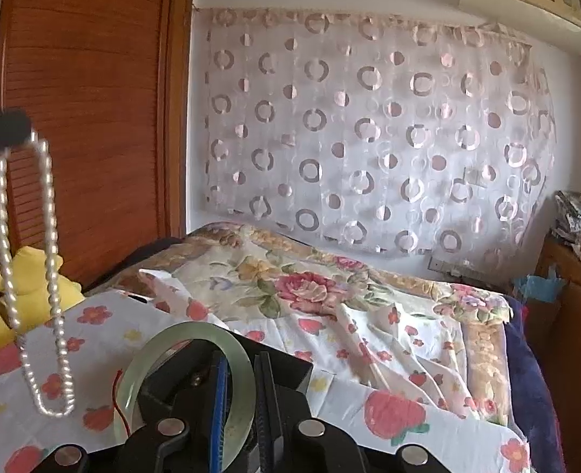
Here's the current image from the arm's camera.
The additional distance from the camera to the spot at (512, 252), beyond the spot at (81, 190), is 0.82 meters.
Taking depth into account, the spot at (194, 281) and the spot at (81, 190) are 0.48 meters apart.
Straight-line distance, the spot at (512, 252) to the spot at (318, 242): 1.28 meters.
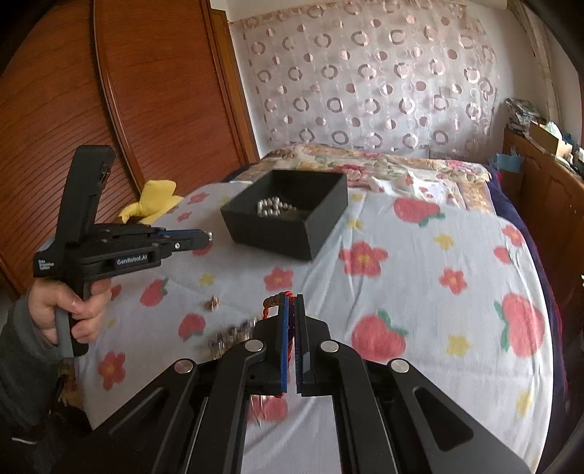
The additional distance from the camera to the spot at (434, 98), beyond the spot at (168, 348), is 1.05 meters.
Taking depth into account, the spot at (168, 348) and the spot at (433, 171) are 1.25 meters apart.
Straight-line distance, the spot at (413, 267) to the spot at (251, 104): 2.33 meters.
